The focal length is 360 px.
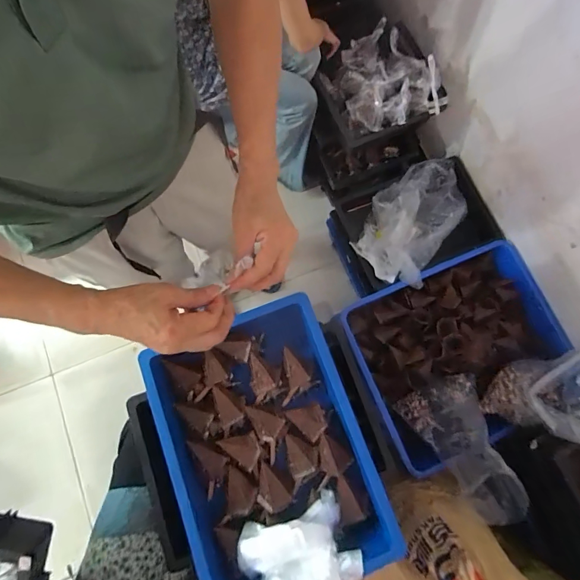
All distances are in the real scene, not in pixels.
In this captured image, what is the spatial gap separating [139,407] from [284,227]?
50.1 cm

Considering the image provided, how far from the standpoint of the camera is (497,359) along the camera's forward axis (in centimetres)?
106.7

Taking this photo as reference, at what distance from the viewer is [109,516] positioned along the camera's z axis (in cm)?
73.0

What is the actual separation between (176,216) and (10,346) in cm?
108.7

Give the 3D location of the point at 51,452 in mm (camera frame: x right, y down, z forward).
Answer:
(-756, 506, 1189)

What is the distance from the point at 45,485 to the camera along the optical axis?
1.162 m

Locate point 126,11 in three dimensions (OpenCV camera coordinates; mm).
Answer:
(-118, -201, 245)

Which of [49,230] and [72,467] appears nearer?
[49,230]

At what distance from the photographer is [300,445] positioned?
662mm

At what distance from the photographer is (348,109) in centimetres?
98.1

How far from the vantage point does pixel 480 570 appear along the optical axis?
27.15 inches

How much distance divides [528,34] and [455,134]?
12.50 inches

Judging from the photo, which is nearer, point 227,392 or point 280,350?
point 227,392

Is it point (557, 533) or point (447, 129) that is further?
point (447, 129)

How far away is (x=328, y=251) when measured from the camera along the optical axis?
1374 millimetres

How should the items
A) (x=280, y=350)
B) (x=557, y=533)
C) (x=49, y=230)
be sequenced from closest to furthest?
(x=49, y=230) < (x=280, y=350) < (x=557, y=533)

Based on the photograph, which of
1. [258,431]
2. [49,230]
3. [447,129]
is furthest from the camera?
[447,129]

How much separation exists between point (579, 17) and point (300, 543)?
3.706ft

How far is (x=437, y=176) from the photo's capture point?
1076mm

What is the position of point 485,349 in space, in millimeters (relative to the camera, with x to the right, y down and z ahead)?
(573, 168, 1084)

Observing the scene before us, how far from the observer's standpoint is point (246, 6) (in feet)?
1.144

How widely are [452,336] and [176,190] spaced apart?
87.2cm

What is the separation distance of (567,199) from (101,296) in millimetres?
1051
